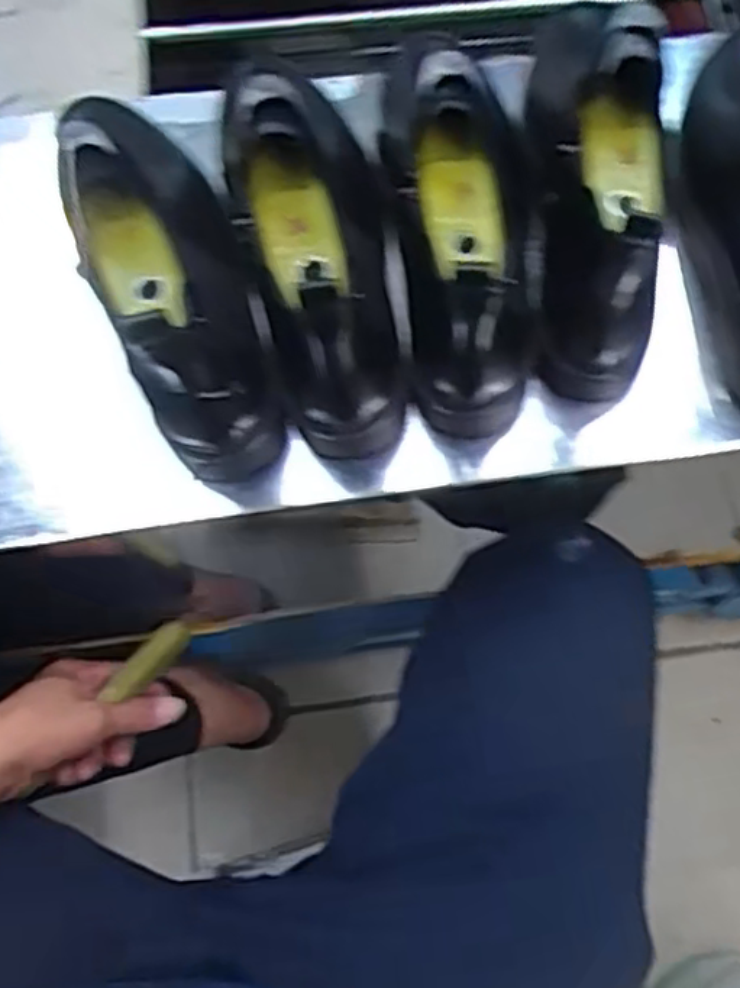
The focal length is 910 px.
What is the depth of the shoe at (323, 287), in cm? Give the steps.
Edge pixels: (258, 59), (371, 469)
Physical span across the view ~ 21.3 cm
Span in pixels = sqrt((371 - 258)**2 + (469 - 59)**2) = 425 px
Distance from the camera = focal length * physical span / span in pixels = 910 * 21.3 / 425 = 45.6 cm
